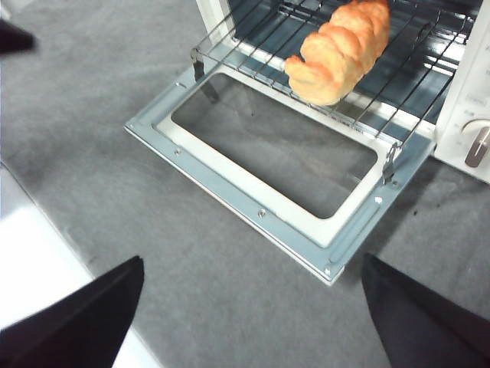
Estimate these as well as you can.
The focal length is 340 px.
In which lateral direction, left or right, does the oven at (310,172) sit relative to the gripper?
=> Right
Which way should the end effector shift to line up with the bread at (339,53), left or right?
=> Right
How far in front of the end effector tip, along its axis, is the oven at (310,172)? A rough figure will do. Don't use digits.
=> Two hundred fifty-two millimetres
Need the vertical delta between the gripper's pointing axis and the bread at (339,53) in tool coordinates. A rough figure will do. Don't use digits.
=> Sixty-eight millimetres up
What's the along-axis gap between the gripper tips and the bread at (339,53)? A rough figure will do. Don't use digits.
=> Two hundred six millimetres
